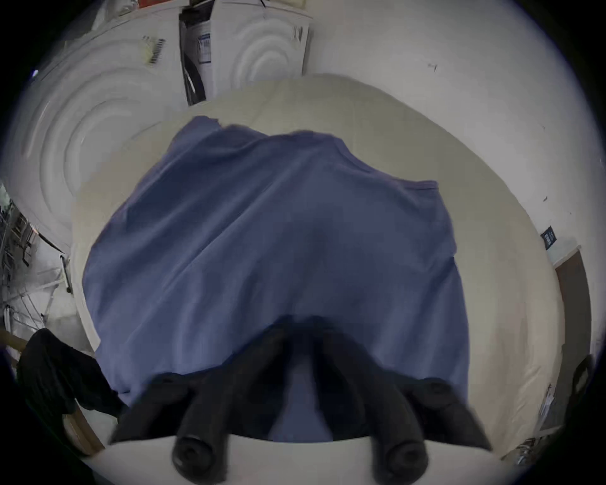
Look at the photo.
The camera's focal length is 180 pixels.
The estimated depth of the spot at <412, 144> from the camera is 0.270 metres.
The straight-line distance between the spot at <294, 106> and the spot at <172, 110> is 0.289 metres.
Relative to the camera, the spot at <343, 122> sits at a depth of 0.256 metres.
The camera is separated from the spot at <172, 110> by 0.258 metres.
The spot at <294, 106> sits 0.265 metres from the camera.
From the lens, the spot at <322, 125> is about 0.237 metres away.
